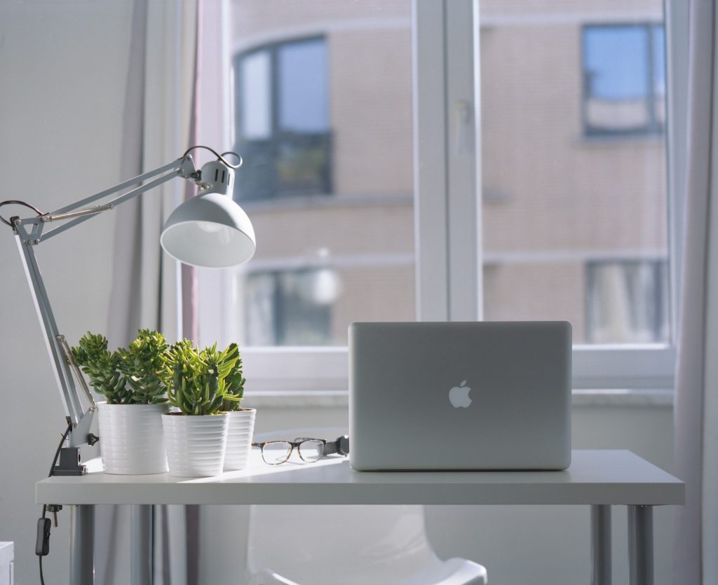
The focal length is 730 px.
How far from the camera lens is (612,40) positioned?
2.27 m

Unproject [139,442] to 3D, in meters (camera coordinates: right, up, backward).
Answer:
(-0.34, -0.24, -1.14)

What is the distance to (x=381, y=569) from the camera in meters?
1.59

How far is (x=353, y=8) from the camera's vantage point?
228 centimetres

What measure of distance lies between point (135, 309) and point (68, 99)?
0.70 metres

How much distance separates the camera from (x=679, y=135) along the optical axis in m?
2.21

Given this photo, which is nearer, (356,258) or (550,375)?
(550,375)

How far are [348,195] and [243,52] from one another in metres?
0.58

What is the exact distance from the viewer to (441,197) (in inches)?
88.1

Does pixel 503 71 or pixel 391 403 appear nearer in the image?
pixel 391 403

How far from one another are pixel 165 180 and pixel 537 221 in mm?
1308

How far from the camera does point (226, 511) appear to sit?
2.14 m

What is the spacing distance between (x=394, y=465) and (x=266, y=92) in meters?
1.53

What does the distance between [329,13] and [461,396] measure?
1572 mm

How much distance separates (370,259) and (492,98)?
2.08 feet

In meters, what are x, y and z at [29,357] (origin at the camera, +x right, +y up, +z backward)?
(-0.99, -0.20, -2.19)

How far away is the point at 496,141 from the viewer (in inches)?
89.4

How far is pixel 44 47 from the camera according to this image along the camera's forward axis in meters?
2.26

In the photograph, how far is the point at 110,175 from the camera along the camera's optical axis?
222cm

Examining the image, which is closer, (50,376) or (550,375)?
(550,375)

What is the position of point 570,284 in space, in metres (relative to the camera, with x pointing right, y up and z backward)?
(0.66, 0.02, -2.26)
